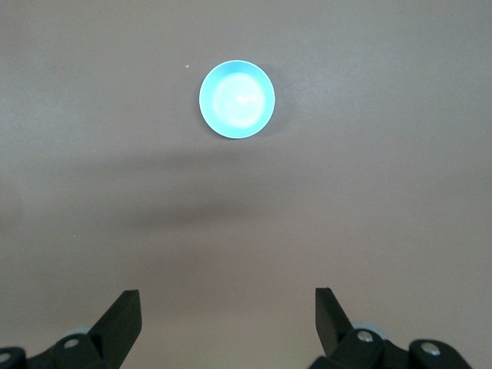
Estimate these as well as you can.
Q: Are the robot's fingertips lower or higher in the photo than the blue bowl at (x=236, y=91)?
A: lower
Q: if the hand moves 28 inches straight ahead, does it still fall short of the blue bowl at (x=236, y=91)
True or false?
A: false
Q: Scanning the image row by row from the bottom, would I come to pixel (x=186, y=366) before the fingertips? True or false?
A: true
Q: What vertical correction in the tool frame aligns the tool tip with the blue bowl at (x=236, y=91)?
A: up: 7.0 inches
